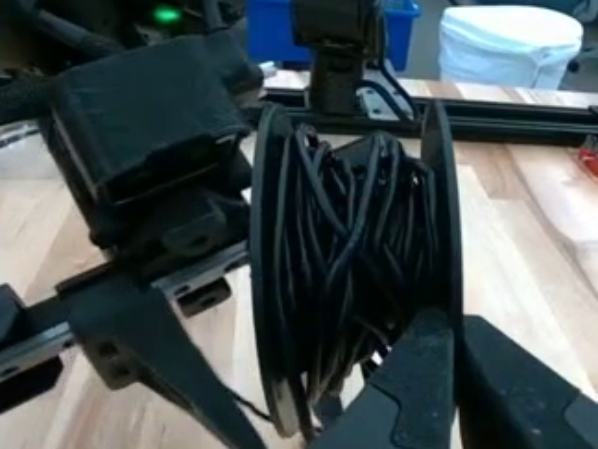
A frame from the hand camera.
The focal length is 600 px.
The black spool at (349, 241) lies at roughly 12.2 cm from the camera.
The extra depth of pixel (558, 21) over pixel (161, 340) is 156.8 cm.
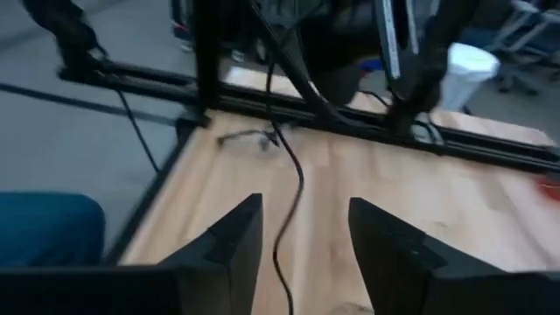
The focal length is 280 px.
Pixel (516, 25) lies at roughly 250.7 cm from the camera.
The extra depth of pixel (1, 88) over pixel (502, 151) is 105.6 cm.
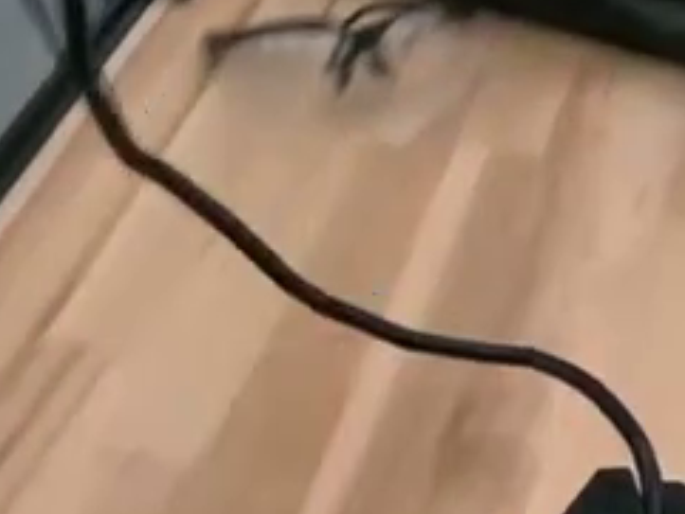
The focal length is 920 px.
Pixel (95, 163) lies at roughly 48.3 cm from the camera.
The extra depth of pixel (27, 214) over pixel (257, 418) is 6.5 cm.
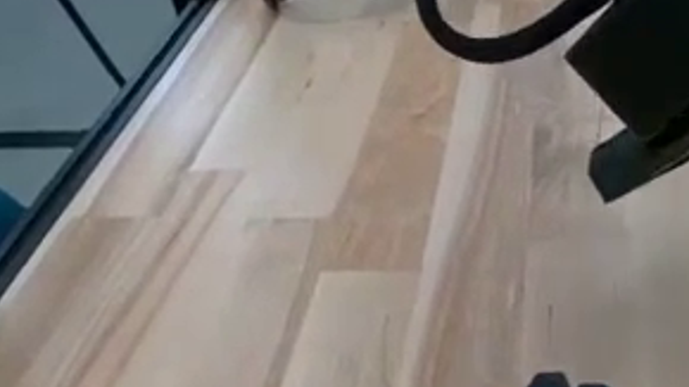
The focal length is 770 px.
Pixel (443, 300) lies at roughly 30.8 cm from the camera.
